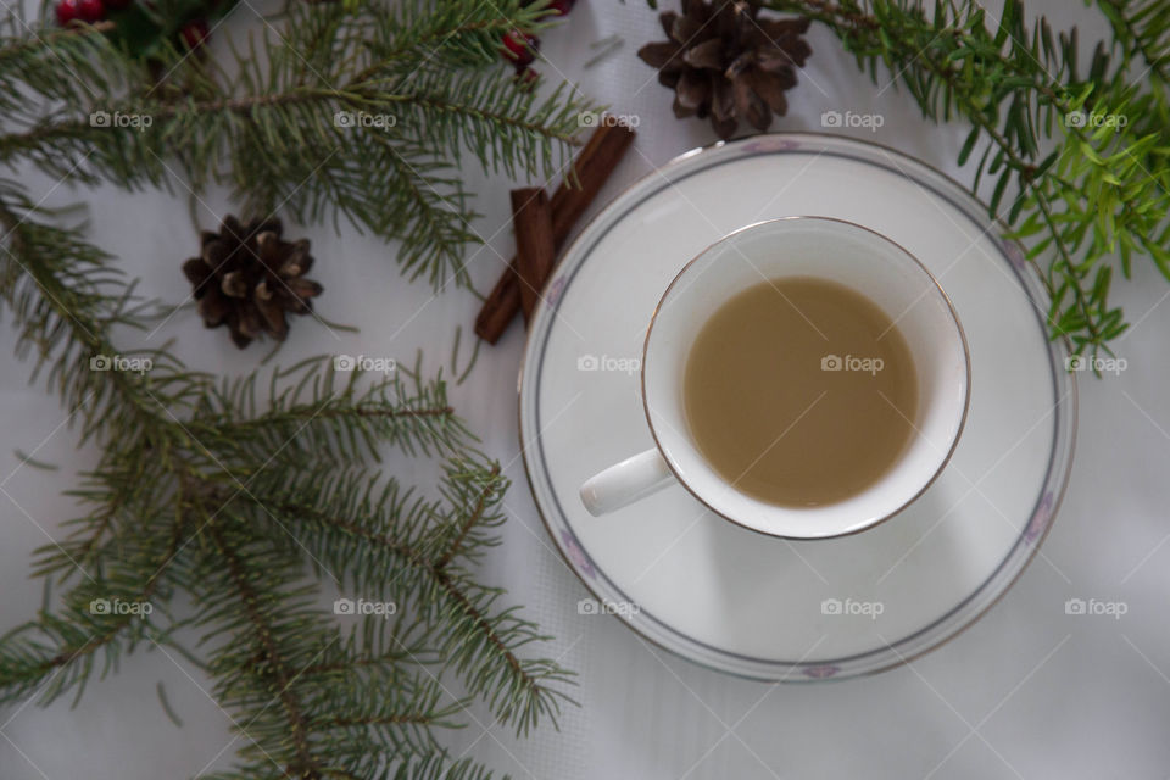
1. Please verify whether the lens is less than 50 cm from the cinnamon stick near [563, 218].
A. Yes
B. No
A
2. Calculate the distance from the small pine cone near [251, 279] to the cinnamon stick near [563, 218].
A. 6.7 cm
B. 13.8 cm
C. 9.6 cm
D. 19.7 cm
C
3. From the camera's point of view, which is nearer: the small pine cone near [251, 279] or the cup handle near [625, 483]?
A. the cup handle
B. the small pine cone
A
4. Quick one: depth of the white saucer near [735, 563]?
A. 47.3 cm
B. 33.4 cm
B
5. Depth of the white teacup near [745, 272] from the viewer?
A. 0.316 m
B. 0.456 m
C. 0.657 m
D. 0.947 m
A
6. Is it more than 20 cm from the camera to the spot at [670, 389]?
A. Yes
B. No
A
